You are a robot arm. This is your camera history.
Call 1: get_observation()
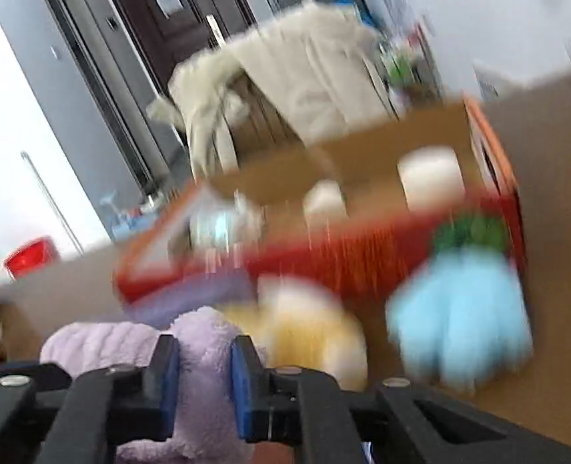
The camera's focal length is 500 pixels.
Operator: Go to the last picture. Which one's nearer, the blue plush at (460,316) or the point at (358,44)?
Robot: The blue plush at (460,316) is closer.
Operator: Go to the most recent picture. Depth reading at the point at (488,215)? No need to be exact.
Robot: Estimated at 30 centimeters.
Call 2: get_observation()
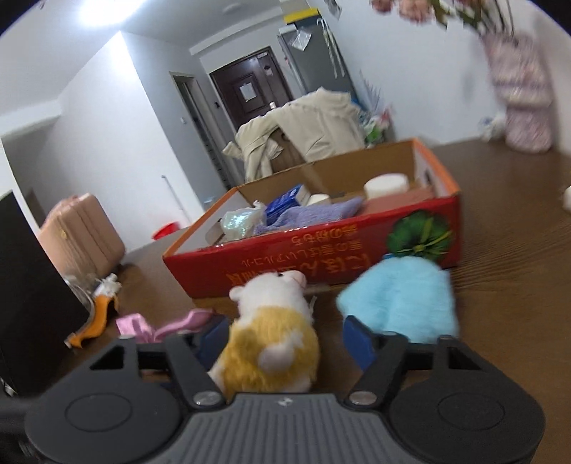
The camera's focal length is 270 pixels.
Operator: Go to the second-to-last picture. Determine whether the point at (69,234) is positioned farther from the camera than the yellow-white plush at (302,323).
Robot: Yes.
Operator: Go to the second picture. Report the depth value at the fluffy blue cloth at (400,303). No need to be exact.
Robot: The depth is 16 centimeters.
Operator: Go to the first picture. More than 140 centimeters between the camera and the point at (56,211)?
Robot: Yes.
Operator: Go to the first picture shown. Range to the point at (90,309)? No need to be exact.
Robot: Looks like 54 centimeters.
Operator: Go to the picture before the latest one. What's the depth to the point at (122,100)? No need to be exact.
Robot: Maybe 405 centimeters.
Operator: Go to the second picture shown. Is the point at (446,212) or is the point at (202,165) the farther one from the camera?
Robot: My answer is the point at (202,165).
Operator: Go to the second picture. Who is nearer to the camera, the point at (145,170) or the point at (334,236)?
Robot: The point at (334,236) is closest.
